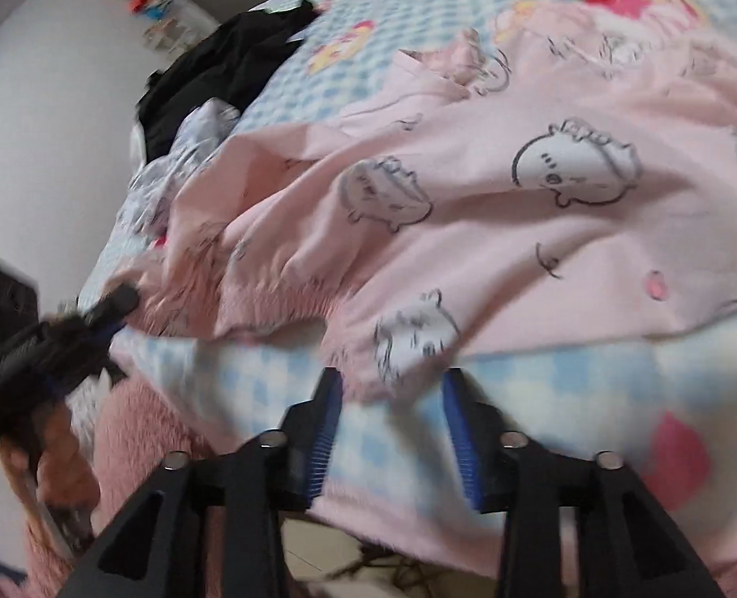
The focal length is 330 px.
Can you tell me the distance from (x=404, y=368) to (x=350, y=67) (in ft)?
0.93

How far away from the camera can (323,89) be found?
0.871 ft

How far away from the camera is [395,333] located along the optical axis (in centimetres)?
13.5

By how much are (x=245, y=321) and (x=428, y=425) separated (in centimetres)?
11.1

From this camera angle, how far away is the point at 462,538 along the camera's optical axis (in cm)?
9.9

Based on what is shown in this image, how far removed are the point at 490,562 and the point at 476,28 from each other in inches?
13.11

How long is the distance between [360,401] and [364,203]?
0.09 metres

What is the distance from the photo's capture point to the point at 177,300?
0.18m

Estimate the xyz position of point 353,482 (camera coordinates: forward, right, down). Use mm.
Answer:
(135, -8, 84)

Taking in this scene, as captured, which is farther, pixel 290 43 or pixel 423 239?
pixel 290 43

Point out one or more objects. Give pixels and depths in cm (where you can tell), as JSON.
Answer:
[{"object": "garment", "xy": [499, 194]}, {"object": "pink fluffy sleeve", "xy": [137, 447], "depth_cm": 27.4}]

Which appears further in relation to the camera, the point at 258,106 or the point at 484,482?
the point at 258,106

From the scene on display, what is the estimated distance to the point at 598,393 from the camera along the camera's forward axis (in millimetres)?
85

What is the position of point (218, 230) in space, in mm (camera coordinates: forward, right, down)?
(179, -89, -40)

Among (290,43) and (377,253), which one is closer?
(377,253)

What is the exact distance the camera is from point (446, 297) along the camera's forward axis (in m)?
0.12

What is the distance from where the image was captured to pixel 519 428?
98mm

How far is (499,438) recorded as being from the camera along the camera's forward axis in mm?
78
